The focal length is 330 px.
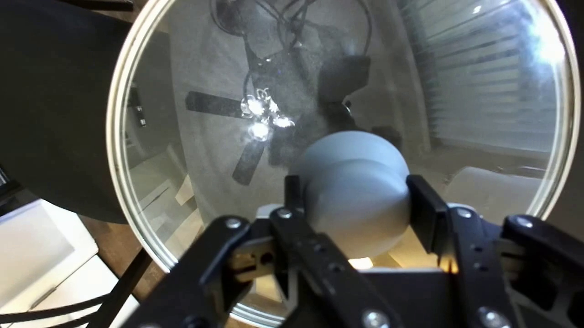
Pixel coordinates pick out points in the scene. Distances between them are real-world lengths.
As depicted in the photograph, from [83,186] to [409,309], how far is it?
2.502ft

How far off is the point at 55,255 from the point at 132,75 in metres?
1.398

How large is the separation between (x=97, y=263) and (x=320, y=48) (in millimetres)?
1506

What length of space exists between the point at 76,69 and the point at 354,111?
548 mm

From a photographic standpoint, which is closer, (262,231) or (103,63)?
(262,231)

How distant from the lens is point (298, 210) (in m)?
0.130

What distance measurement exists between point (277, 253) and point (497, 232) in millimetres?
80

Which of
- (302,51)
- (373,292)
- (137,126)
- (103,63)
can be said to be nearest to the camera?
(373,292)

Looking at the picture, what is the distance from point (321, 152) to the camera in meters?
0.175

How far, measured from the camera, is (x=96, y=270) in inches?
54.58

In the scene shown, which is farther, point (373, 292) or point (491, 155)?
point (491, 155)

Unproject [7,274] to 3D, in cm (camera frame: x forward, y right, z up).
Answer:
(113.9, -97.4, -37.2)

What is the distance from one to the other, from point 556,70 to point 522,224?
0.143m

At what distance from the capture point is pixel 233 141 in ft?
0.868

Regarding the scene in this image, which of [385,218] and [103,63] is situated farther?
[103,63]

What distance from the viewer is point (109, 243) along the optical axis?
1.374 meters

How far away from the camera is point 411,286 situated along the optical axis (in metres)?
0.091

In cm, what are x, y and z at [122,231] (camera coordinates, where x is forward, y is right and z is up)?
(133.4, -68.2, -26.5)

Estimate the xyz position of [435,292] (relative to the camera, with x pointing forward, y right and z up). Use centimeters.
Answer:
(8.8, 3.7, -3.4)

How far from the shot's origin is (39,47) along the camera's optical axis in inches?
22.92

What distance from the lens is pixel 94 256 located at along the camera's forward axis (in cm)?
139.2

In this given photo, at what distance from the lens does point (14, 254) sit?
3.821ft

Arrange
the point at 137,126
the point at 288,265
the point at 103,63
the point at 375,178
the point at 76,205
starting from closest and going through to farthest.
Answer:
the point at 288,265
the point at 375,178
the point at 137,126
the point at 103,63
the point at 76,205
